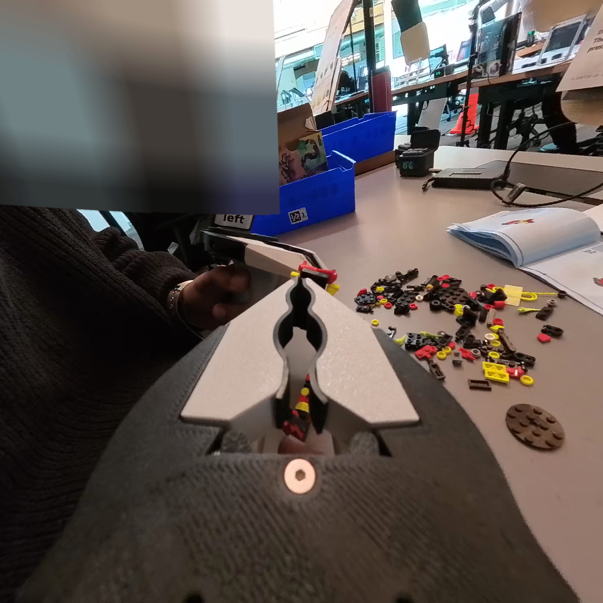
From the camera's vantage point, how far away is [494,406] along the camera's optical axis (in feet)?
0.663

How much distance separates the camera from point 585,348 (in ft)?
0.714

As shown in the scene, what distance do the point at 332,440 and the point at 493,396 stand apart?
0.451 feet

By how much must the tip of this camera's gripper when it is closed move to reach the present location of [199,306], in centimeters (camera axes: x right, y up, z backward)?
(-10.8, -1.9, -11.7)

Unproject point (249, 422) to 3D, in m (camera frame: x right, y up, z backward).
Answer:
(-0.014, -0.032, -0.066)

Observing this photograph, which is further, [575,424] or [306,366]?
[306,366]

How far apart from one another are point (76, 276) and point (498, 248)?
0.470m

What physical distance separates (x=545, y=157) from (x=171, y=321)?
779 millimetres

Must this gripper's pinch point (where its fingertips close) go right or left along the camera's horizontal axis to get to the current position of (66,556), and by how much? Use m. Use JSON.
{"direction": "left", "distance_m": 0.040}

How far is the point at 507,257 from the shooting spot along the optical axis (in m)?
0.320

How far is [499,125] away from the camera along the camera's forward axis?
1965 millimetres

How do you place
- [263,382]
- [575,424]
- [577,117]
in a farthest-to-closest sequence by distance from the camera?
[577,117], [575,424], [263,382]

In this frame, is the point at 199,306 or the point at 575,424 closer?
the point at 575,424

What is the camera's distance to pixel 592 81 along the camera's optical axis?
10.77 inches

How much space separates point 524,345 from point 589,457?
0.095 meters

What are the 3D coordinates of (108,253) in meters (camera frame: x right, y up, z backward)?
(-0.242, 0.060, -0.317)

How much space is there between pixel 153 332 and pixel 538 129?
357.6 centimetres

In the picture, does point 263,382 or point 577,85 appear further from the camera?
point 577,85

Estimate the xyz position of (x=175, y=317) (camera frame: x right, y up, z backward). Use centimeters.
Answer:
(-14.5, -1.9, -29.1)

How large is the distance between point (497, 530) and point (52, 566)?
0.077 metres

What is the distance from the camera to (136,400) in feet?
0.713

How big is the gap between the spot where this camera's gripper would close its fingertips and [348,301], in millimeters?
208

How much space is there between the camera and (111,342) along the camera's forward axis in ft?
0.777

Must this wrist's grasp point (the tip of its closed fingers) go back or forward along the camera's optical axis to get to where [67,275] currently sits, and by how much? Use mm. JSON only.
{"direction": "forward", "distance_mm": 59}

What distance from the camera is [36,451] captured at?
14.8 centimetres

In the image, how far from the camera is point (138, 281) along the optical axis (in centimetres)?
30.6

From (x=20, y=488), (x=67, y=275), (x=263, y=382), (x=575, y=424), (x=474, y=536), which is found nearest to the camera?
(x=474, y=536)
